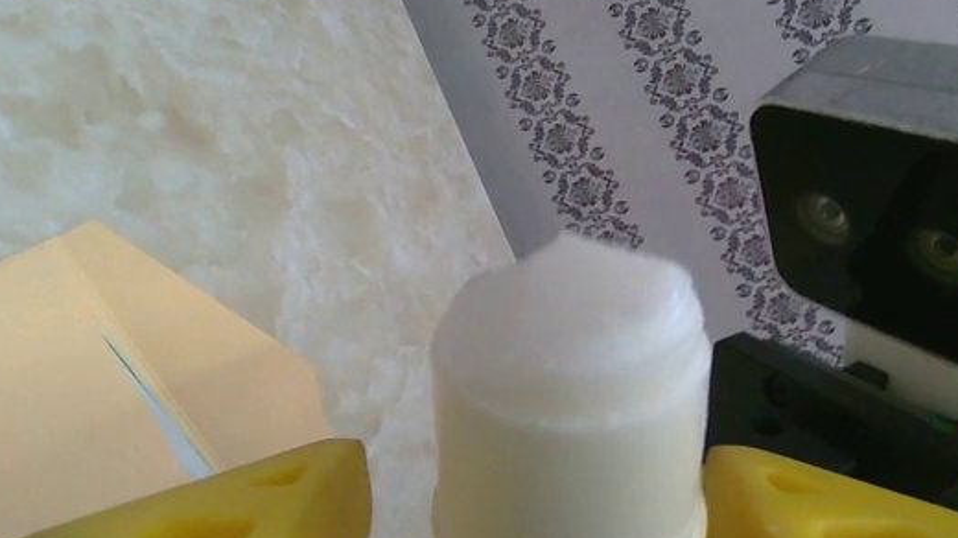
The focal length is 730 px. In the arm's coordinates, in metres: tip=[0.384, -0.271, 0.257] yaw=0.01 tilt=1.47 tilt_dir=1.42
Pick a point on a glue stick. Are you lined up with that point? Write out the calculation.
Glue stick: pixel (572, 450)
Going straight down, the gripper lands: below the picture
Gap right in the picture ~ -0.030 m
Gap up in the picture ~ -0.022 m, ignoring height (the point only appears above the landing spot because of the viewpoint)
Picture right, in the arm's axes = (cos(yaw), sin(yaw)) = (cos(0.01), sin(0.01)) = (1.000, 0.010)
Picture up, in the arm's axes = (-sin(yaw), cos(yaw)) = (-0.010, 1.000)
Move = gap right * picture right + gap up * picture up = -0.030 * (1.000, 0.010) + (-0.022) * (-0.010, 1.000) = (-0.030, -0.022) m
Target = tip + move = (0.384, -0.271) + (-0.030, -0.022) = (0.354, -0.293) m
Distance to move = sqrt((-0.030)**2 + (-0.022)**2) = 0.037 m
Lined up (within 0.02 m)? 0.037 >= 0.02, so no
